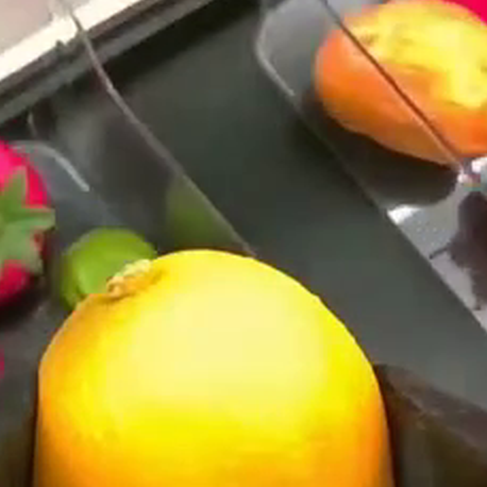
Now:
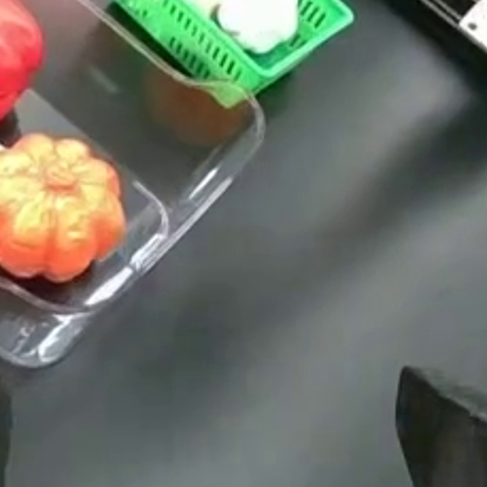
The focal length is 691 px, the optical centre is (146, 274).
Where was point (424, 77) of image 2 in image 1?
out of view
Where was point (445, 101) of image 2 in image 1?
out of view
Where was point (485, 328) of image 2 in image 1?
out of view
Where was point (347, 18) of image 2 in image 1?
out of view
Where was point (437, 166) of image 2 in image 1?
out of view
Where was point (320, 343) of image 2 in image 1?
out of view
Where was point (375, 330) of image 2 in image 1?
out of view
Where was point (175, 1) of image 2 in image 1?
out of view
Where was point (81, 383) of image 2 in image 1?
out of view
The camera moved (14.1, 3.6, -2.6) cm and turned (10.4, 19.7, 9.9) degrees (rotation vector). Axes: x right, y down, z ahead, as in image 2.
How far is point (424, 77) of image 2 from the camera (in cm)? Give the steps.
In image 1: out of view, so can't triangulate
Estimated depth ≈ 58.3 cm
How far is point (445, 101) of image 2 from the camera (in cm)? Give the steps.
In image 1: out of view, so can't triangulate
Estimated depth ≈ 57.6 cm
